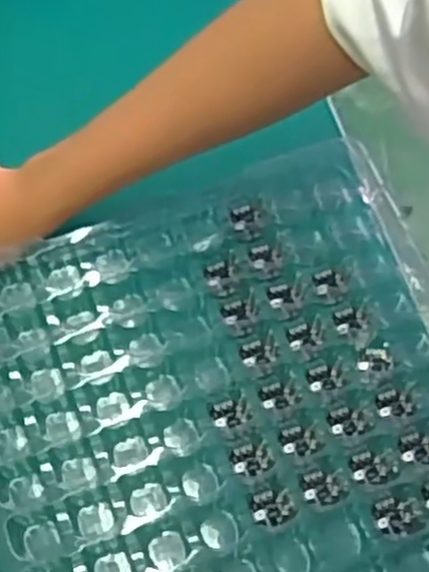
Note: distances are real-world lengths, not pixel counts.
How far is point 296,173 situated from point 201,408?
17.1cm

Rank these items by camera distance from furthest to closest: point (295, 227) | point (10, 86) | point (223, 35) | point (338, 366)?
point (10, 86), point (295, 227), point (338, 366), point (223, 35)

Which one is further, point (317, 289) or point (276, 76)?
point (317, 289)

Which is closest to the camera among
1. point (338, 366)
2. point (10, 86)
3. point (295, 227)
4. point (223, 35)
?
point (223, 35)

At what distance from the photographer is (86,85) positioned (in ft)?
2.23

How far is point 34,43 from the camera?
65.5 centimetres

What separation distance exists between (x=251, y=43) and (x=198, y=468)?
0.23 m

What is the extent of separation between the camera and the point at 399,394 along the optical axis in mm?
430

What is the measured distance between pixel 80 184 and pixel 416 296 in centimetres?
21.9

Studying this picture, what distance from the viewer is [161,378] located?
43.9 cm

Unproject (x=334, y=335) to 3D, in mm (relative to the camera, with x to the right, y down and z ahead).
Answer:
(75, 32, 447)

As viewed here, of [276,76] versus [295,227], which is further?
[295,227]

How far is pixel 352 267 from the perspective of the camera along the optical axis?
1.535 ft

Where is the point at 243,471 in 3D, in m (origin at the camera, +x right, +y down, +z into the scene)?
(0.017, 0.109, 0.402)

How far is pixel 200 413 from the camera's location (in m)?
0.42

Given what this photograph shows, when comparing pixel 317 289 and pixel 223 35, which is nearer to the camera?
pixel 223 35

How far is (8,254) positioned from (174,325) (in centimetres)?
11.2

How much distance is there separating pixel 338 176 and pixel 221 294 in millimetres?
125

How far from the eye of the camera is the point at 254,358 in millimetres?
443

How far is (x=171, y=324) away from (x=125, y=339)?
0.102ft

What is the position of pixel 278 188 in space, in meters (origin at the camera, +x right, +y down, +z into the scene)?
(0.043, -0.061, 0.498)

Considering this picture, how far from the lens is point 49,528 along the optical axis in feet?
1.25

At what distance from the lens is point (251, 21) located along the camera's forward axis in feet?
1.23
